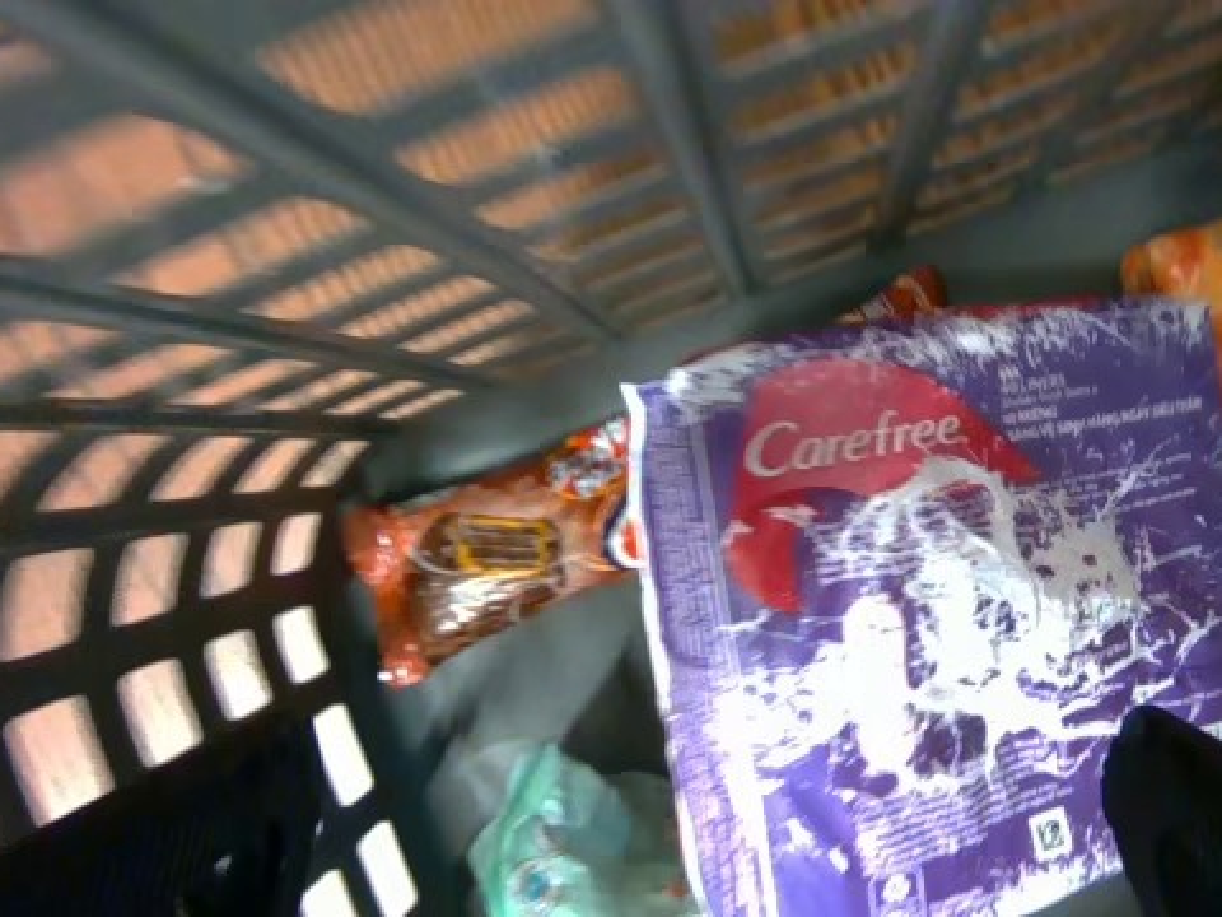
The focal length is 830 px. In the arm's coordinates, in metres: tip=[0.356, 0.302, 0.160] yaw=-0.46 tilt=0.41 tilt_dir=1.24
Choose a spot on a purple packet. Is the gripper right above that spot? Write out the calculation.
Purple packet: at (943, 576)
Where the gripper would land: (718, 640)
Error right in the image ≈ 0.039 m
Error up in the image ≈ 0.012 m
Image right, in the arm's axes = (cos(yaw), sin(yaw)) = (cos(-0.46), sin(-0.46)) = (0.896, -0.444)
Image up, in the arm's axes = (-sin(yaw), cos(yaw)) = (0.444, 0.896)
Move = error right · image right + error up · image up = 0.039 · (0.896, -0.444) + 0.012 · (0.444, 0.896) = (0.040, -0.007) m
Target = tip + move = (0.356, 0.302) + (0.040, -0.007) = (0.396, 0.295) m
Distance to move = √(0.040² + (-0.007)²) = 0.041 m
Lined up (within 0.02 m)? 0.041 ≥ 0.02, so no
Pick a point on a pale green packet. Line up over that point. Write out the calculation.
Pale green packet: at (576, 854)
Where the gripper would land: (718, 640)
Error right in the image ≈ -0.037 m
Error up in the image ≈ -0.071 m
Image right, in the arm's axes = (cos(yaw), sin(yaw)) = (cos(-0.46), sin(-0.46)) = (0.896, -0.444)
Image up, in the arm's axes = (-sin(yaw), cos(yaw)) = (0.444, 0.896)
Move = error right · image right + error up · image up = -0.037 · (0.896, -0.444) + (-0.071) · (0.444, 0.896) = (-0.065, -0.047) m
Target = tip + move = (0.356, 0.302) + (-0.065, -0.047) = (0.291, 0.255) m
Distance to move = √((-0.065)² + (-0.047)²) = 0.080 m
Lined up before moving (within 0.02 m)? 0.080 ≥ 0.02, so no
